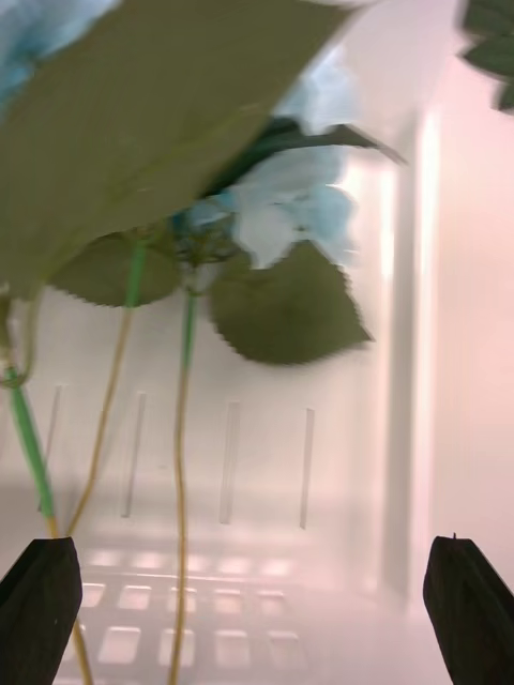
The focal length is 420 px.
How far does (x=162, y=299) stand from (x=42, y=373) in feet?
0.287

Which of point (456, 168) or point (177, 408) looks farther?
point (456, 168)

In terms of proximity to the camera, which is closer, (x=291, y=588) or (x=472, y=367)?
(x=291, y=588)

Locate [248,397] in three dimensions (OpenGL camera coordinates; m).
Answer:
(-0.004, -0.036, -0.274)

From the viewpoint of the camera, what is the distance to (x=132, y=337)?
0.271 metres

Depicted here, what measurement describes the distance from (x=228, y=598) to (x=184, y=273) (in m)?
0.198

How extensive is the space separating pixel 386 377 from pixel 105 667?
22.1cm

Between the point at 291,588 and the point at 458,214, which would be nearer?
the point at 291,588

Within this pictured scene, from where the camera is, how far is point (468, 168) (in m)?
0.330

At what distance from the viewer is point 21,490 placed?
24.8 centimetres

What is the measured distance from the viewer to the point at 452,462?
29.1cm

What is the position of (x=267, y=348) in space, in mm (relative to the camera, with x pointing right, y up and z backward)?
(8, -4, -279)

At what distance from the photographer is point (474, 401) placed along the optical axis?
30.0 centimetres

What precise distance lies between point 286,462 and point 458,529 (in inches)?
5.10

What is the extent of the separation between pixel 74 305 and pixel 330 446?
0.626 feet

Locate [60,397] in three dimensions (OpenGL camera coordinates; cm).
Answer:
(-12.0, -3.4, -25.9)

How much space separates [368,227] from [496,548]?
24.2 cm

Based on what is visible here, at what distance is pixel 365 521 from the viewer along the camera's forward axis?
0.274m

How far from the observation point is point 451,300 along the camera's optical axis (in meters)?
0.310

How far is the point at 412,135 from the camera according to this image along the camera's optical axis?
32.9 centimetres

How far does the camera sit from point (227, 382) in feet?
0.898
